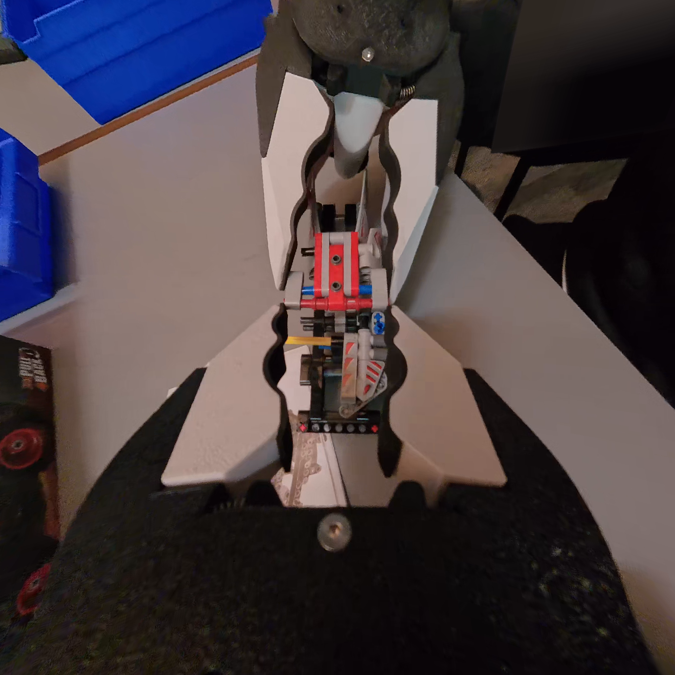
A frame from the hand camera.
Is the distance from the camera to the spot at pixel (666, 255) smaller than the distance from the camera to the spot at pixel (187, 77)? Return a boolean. true
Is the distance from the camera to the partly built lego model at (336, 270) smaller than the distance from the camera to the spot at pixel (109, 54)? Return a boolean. true
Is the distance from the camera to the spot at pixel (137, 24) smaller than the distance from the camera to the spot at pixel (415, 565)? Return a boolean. false
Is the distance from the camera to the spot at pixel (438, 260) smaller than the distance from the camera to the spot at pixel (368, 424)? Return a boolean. false
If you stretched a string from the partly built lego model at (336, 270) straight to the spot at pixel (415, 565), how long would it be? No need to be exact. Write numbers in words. one hundred thirty millimetres
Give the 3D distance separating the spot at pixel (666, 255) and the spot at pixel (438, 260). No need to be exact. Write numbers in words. one hundred fifty-six millimetres
